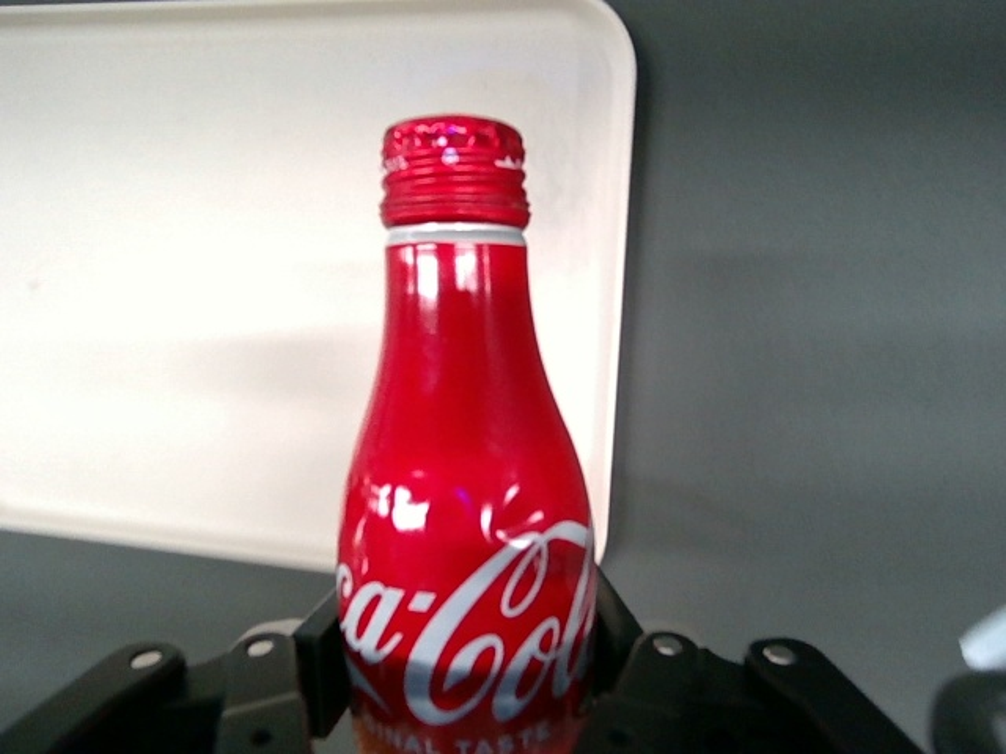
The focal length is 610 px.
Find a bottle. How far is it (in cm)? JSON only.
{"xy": [466, 577], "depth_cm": 9.6}
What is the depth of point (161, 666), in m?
0.097
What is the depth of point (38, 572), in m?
0.355
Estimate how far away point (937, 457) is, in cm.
26.3
